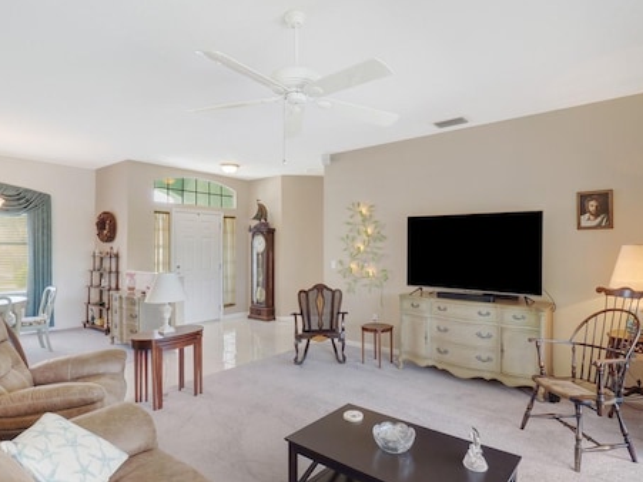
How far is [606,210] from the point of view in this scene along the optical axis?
3.44m

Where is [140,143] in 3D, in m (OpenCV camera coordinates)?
(-2.26, -1.22, 5.20)

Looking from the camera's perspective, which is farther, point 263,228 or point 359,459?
point 263,228

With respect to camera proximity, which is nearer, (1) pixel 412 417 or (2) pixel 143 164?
(1) pixel 412 417

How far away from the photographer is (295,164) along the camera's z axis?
6399mm

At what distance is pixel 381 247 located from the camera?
16.7 feet

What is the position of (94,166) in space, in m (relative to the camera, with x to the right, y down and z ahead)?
(-3.63, -1.19, 6.66)

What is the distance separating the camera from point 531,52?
269 centimetres

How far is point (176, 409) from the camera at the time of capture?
128 inches

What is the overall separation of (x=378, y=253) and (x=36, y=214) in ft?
16.9

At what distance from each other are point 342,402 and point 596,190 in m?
2.97

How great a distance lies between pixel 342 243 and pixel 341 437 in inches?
144

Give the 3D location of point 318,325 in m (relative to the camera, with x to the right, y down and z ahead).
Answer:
(-0.02, 1.05, 4.87)

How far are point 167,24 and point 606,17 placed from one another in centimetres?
259

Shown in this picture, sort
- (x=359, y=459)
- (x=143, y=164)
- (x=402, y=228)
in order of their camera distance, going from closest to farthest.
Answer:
(x=359, y=459)
(x=402, y=228)
(x=143, y=164)

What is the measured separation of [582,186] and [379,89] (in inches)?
82.3

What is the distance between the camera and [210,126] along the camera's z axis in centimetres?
444

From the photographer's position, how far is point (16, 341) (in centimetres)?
263

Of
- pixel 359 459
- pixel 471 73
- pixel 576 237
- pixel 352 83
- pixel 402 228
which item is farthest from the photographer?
pixel 402 228

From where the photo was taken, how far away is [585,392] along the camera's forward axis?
8.08 ft

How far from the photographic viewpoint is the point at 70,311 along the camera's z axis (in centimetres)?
660

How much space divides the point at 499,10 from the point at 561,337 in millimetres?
2966

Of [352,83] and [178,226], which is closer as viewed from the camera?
[352,83]
